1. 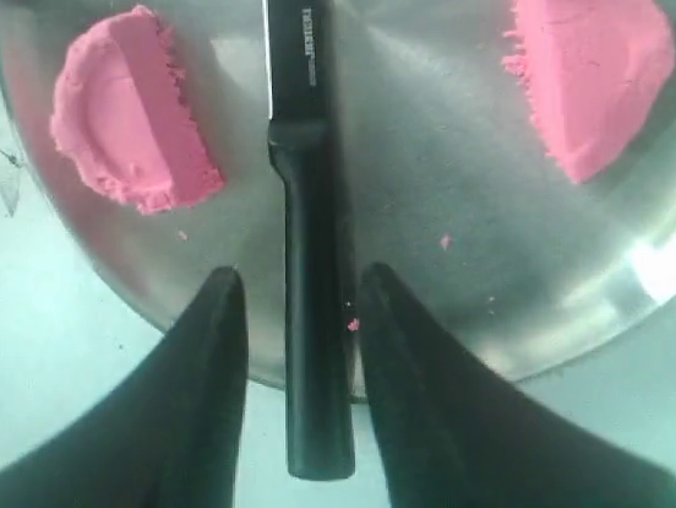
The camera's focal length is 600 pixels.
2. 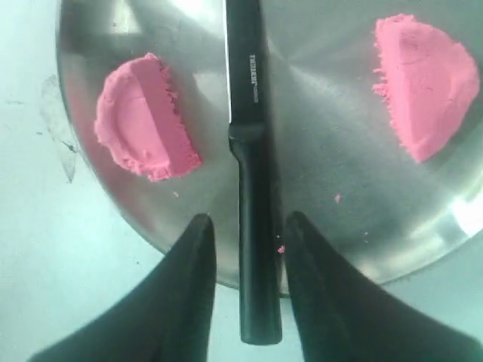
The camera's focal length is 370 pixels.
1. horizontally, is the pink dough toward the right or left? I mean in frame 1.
right
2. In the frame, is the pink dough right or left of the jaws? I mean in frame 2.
right
